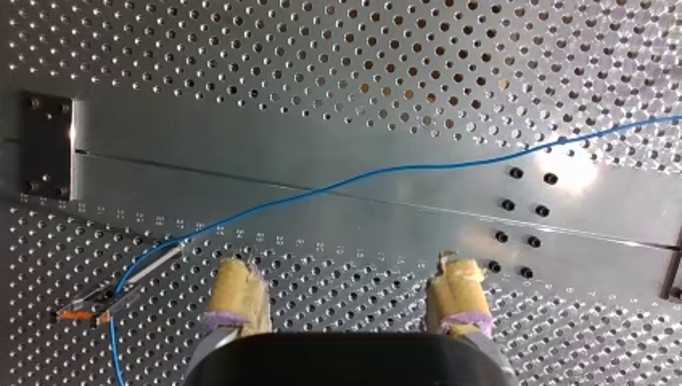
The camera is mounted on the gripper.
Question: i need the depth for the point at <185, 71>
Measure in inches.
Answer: Approx. 17.5in

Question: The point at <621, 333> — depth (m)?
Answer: Approx. 0.462m

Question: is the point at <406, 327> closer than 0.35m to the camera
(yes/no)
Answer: No

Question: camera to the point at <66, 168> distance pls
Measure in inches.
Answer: Approx. 18.4in

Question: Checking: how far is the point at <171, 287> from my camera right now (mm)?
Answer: Approx. 490mm

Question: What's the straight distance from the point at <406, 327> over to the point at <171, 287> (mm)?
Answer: Approx. 239mm

